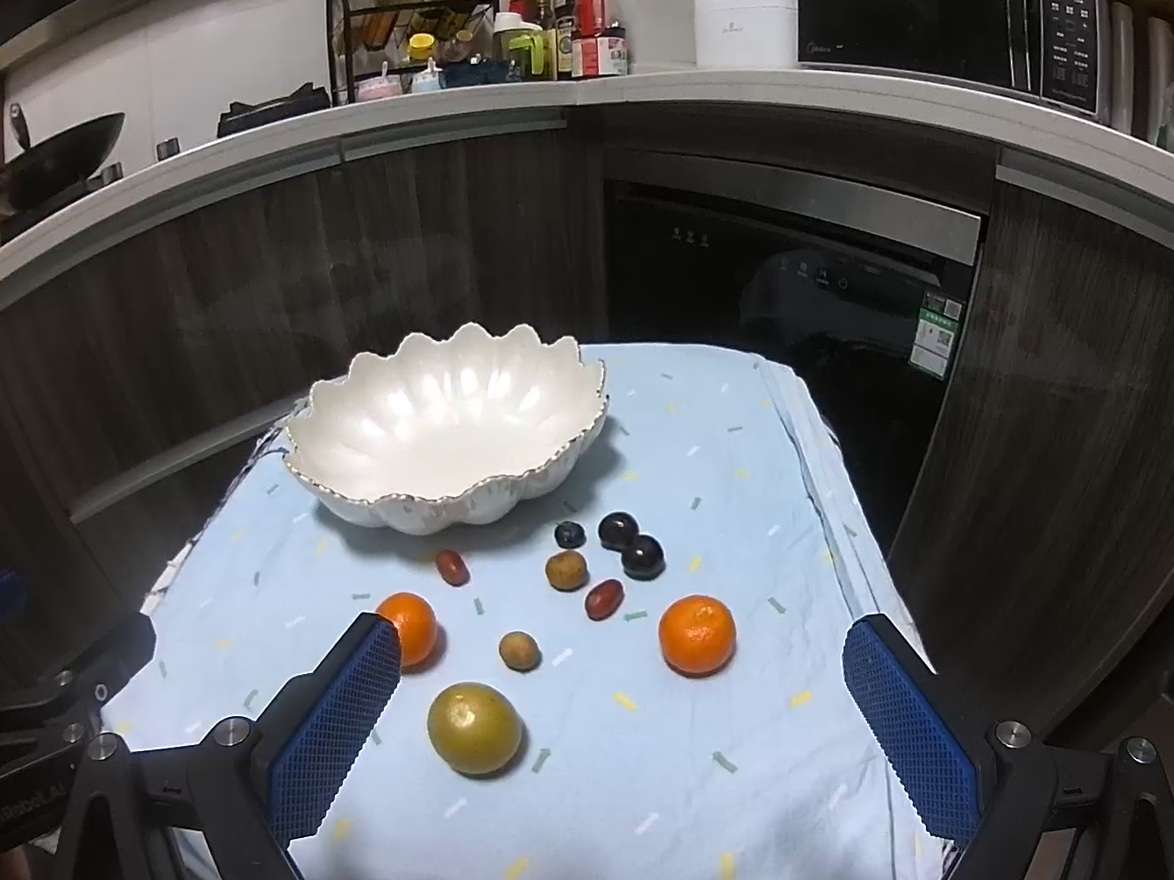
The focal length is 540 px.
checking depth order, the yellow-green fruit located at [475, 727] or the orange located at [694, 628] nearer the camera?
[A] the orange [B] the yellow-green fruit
[B]
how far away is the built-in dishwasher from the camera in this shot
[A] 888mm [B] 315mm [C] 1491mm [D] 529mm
[D]
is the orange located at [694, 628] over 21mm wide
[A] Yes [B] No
[A]
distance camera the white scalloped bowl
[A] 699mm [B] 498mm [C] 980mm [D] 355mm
[B]
